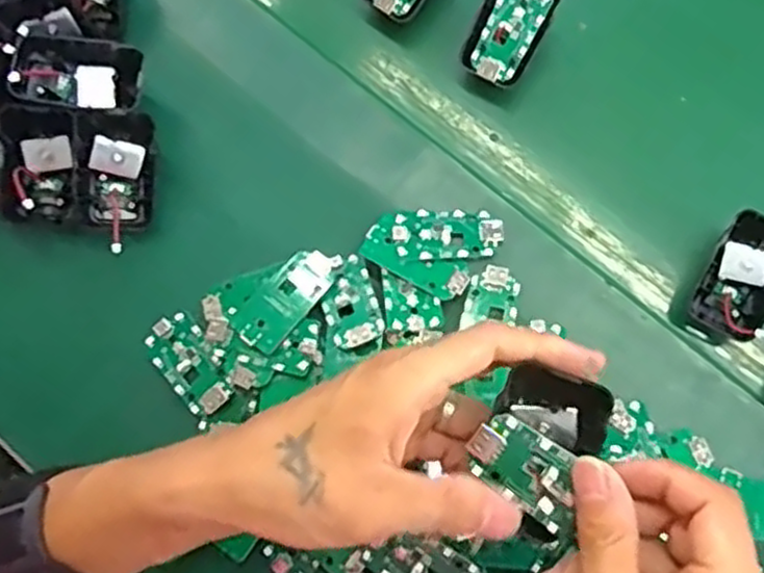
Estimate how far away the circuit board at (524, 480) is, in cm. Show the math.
Edges: (475, 434), (571, 536)
True size ≈ 5.6 cm
Apparent size = √((571 − 475)² + (536 − 434)²) = 140 px
Focal length ≈ 750 px
Depth = focal length × true size ÷ apparent size = 750 × 5.6 ÷ 140 = 30.0 cm
